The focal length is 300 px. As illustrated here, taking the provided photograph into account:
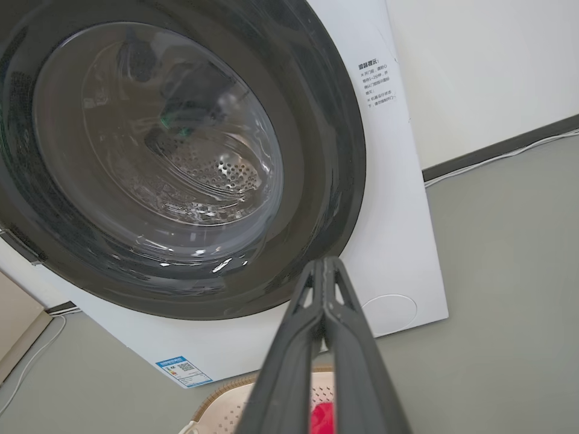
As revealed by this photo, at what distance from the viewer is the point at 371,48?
27.8 centimetres

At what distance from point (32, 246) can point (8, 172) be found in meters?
0.110

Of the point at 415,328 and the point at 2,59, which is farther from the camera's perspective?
the point at 415,328

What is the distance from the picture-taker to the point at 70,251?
444mm

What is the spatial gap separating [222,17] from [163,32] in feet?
0.235

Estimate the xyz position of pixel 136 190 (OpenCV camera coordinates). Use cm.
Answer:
(-21.8, -3.7, 44.6)

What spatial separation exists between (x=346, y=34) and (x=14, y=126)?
38.4cm

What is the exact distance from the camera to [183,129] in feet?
1.309

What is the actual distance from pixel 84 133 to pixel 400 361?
1.971 ft

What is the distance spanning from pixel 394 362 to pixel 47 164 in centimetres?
60.8

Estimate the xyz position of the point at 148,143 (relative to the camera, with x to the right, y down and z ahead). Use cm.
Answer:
(-18.6, -9.8, 41.2)

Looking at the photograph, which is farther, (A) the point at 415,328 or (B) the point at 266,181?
(A) the point at 415,328

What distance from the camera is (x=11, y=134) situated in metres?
0.360

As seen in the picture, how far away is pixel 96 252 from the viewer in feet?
1.477

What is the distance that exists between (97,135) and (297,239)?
29.3 centimetres

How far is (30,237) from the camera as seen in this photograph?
1.398 feet

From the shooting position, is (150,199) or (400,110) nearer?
(400,110)

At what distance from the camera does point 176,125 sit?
15.63 inches

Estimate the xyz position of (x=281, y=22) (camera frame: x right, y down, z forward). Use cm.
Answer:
(-0.7, -17.2, 26.2)

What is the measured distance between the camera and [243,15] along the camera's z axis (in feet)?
0.873

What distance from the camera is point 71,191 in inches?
16.69
